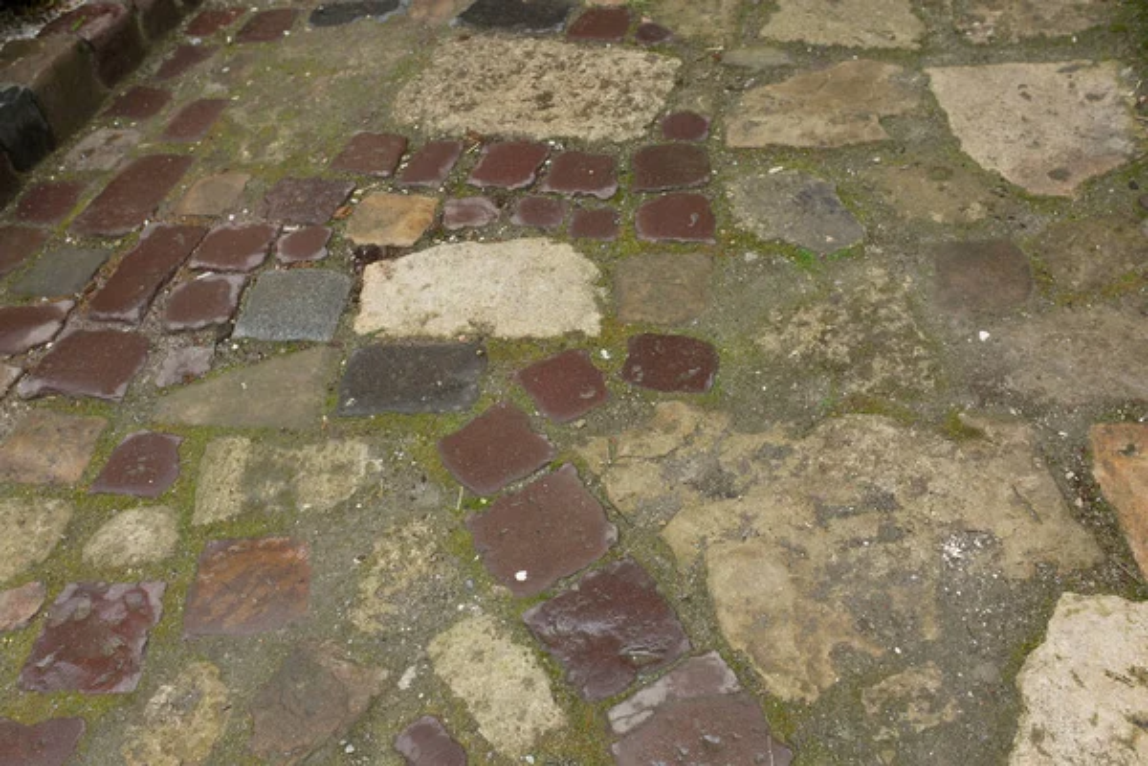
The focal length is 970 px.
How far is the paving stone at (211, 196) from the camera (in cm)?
270.9
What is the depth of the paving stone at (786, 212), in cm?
240.2
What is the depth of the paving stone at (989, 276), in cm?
217.4
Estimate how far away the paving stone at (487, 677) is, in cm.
161.2
